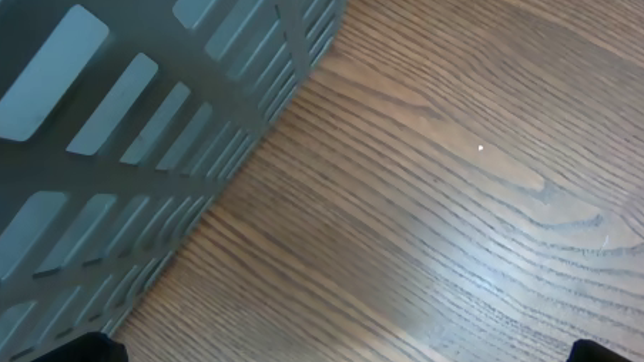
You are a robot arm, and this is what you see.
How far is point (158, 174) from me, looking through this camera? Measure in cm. Around 17.8 cm.
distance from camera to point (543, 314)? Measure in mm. About 267 mm.
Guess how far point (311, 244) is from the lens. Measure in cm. About 28.5 cm from the camera.
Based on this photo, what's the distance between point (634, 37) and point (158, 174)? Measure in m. Around 0.286 m.
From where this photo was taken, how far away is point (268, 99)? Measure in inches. The depth is 9.6 in.
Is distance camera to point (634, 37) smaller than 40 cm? yes
